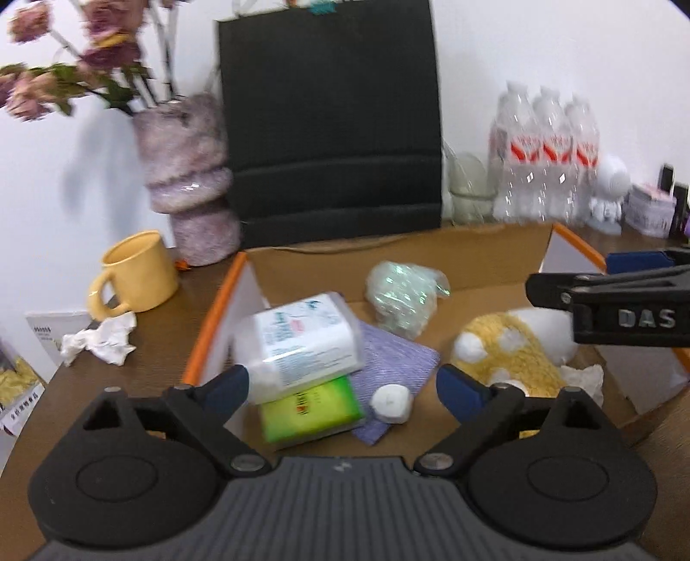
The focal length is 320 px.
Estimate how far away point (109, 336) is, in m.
0.299
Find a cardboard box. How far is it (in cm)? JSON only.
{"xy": [475, 255], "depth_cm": 30.7}
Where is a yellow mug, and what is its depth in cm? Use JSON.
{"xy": [138, 274], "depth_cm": 33.8}
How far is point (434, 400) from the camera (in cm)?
22.3
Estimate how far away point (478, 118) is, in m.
0.415
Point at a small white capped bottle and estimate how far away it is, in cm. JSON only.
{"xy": [391, 404], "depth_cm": 20.9}
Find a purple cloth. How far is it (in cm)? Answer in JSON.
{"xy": [397, 358], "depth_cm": 24.5}
